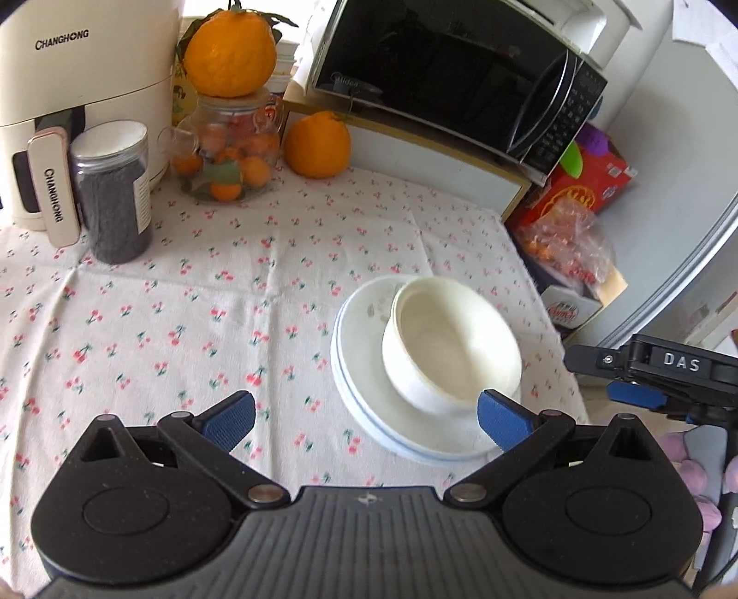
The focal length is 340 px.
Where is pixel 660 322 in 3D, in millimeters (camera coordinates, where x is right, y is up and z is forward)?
(766, -25, 650)

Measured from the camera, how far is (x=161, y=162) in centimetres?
31.6

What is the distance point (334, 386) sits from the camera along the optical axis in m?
0.281

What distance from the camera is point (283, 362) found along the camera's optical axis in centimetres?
27.7

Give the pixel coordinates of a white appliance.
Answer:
(83,92)

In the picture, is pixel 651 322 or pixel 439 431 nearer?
pixel 439 431

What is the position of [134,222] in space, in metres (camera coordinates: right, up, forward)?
(-0.211, 0.082, 0.253)

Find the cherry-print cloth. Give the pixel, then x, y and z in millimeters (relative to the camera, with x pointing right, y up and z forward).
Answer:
[184, 322], at (-154, -8, 262)

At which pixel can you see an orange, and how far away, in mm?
(229, 48), 224 mm

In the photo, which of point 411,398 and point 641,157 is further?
point 641,157

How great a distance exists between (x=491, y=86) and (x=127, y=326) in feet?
1.860

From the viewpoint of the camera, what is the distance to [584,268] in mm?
728

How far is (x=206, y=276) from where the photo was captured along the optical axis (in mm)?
299

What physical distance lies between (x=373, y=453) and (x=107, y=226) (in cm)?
30.0

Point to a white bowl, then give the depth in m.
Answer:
[449, 349], 0.291 m

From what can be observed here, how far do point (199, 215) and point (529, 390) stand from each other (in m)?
0.423

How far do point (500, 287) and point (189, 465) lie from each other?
18.40 inches

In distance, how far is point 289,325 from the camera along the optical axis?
11.85 inches

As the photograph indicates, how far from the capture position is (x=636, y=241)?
2.271 ft

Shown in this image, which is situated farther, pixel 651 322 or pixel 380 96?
pixel 651 322

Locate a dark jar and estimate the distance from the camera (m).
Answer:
[113, 194], 0.216 m

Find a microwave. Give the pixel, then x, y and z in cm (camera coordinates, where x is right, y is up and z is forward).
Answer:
(456, 78), at (13.3, 34.9, 40.9)

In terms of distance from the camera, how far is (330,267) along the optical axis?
0.366m
